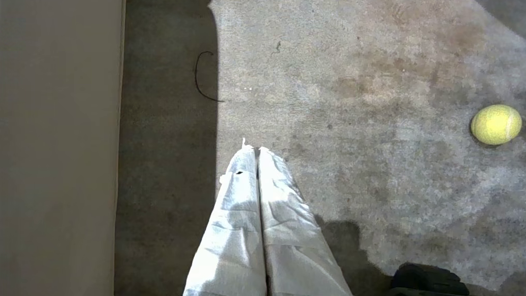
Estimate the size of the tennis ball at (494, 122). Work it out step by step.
Actual span ≈ 6.7 cm
Endpoints: (489, 106), (502, 144)
Apparent span = √((502 − 489)² + (144 − 106)²) = 40 px
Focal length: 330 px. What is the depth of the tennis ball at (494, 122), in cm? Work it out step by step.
Depth = focal length × actual span ÷ apparent span = 330 × 6.7 ÷ 40 = 55.3 cm
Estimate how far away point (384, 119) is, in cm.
59.7
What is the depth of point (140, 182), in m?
0.600
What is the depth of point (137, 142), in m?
0.599
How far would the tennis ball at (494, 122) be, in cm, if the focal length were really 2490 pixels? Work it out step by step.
Depth = focal length × actual span ÷ apparent span = 2490 × 6.7 ÷ 40 = 417.1 cm
